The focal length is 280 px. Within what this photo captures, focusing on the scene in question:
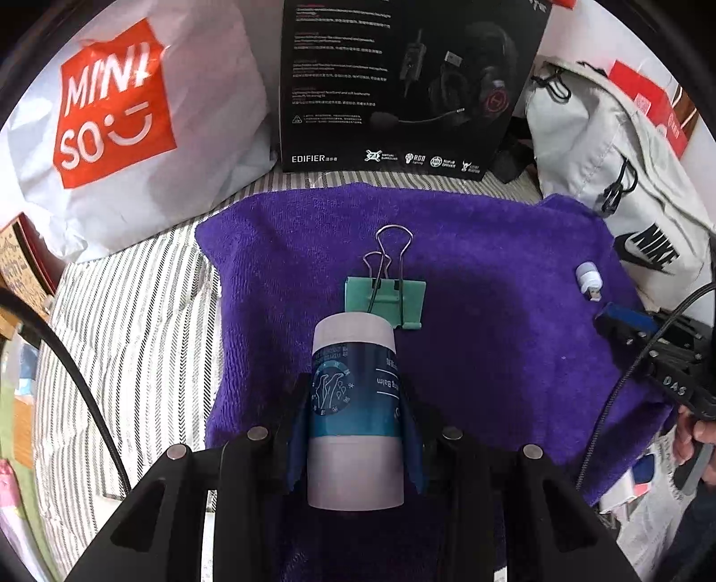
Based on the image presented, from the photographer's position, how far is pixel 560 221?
0.618 ft

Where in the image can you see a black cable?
(76,381)

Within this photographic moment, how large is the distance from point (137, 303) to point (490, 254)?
25.5 cm

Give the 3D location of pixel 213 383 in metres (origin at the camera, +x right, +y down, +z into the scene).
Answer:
(-0.074, 0.038, 0.128)

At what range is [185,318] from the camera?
144 millimetres

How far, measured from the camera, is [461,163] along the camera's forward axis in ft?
0.763

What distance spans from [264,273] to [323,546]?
13.4 centimetres

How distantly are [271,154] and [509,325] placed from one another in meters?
0.232

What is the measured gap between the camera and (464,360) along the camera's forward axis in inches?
5.63

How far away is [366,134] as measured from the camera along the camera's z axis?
0.646 feet

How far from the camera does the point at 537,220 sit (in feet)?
0.607

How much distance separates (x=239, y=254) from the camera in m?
0.124

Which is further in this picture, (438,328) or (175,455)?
(438,328)

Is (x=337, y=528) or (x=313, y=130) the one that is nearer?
(x=337, y=528)

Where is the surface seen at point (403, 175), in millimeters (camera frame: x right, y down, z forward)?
(48, -129, 236)

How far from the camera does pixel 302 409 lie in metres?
0.091

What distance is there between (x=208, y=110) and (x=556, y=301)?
0.904 feet

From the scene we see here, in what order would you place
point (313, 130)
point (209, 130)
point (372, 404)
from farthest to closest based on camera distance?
1. point (313, 130)
2. point (209, 130)
3. point (372, 404)
